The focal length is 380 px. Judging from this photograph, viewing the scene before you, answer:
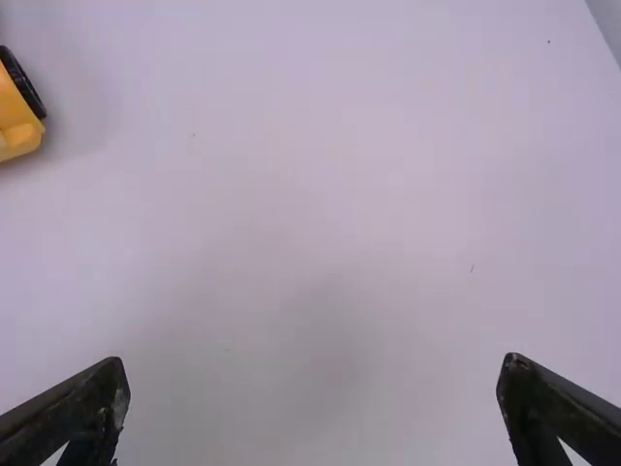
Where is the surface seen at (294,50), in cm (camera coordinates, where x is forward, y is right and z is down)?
(19.6, -0.9, -9.6)

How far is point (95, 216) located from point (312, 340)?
10.8 centimetres

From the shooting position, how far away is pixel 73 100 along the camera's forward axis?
0.522 ft

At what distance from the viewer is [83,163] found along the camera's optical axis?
157 millimetres

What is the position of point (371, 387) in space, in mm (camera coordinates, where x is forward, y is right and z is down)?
(182, 29, 72)

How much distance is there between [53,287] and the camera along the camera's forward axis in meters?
0.147

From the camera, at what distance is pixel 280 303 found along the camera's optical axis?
0.573ft

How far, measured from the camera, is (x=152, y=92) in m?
0.170

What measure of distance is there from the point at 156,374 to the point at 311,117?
5.44 inches

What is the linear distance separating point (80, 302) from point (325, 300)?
10.4cm

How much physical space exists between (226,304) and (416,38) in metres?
0.186

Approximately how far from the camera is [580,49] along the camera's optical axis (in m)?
0.271

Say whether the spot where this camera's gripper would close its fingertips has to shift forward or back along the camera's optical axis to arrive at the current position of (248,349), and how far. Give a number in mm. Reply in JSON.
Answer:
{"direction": "forward", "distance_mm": 72}

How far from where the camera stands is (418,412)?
18.9cm

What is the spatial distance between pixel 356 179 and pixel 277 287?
69 mm

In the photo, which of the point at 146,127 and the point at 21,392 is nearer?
the point at 21,392

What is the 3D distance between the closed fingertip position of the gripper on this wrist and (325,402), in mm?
90

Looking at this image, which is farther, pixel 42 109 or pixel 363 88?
pixel 363 88

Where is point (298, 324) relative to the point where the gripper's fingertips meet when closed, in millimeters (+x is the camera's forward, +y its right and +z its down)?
(81, -7, 5)

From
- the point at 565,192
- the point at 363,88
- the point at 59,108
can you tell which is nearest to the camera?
the point at 59,108

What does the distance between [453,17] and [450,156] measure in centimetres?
9.3

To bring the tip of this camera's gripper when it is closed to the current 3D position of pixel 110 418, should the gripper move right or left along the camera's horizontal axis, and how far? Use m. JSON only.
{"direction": "left", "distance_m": 0.047}

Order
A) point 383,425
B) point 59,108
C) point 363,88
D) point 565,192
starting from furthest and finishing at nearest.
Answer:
point 565,192
point 363,88
point 383,425
point 59,108

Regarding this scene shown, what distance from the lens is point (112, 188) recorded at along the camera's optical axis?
159mm

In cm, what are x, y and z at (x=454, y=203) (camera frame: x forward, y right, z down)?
(21.4, 8.1, -1.9)

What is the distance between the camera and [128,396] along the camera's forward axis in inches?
3.83
